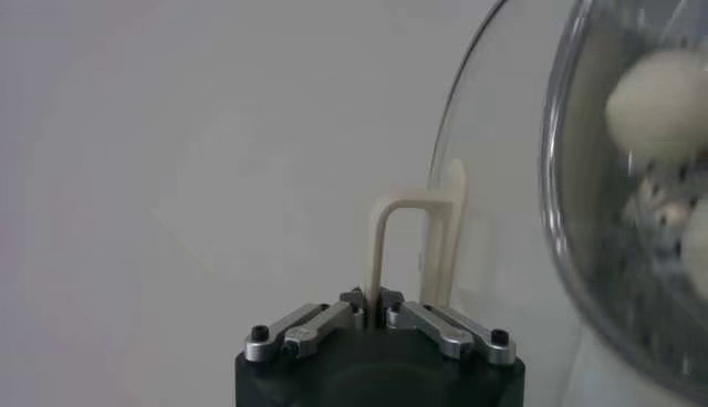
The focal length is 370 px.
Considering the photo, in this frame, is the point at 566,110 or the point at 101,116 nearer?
the point at 566,110

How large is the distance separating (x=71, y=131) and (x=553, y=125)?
1.970 feet

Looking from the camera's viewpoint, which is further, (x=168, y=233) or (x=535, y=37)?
(x=168, y=233)

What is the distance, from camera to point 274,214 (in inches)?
20.49

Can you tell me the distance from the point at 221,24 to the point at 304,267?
1.126 feet

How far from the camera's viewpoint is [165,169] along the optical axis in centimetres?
51.0

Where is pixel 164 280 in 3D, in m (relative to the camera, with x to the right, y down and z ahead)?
(-0.295, 0.115, 0.556)

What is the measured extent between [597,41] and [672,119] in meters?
0.10

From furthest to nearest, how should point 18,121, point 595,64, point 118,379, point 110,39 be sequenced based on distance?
1. point 118,379
2. point 18,121
3. point 110,39
4. point 595,64

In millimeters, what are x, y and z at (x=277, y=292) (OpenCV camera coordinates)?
(-120, 133, 556)

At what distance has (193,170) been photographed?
19.95 inches

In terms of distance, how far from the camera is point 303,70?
463 millimetres

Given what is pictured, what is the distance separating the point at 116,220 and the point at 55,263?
128mm

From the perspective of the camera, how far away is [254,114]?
48.1 cm

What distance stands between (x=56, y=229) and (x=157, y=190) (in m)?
0.18

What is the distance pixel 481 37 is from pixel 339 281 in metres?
0.38

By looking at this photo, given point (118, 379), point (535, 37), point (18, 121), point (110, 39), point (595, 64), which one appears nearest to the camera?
point (595, 64)

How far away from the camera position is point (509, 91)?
1.483 feet

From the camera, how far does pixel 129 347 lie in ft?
1.92

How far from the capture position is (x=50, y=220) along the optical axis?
1.765 ft

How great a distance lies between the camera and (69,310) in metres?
0.57

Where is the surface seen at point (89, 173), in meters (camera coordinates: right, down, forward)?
(-0.384, -0.046, 0.519)
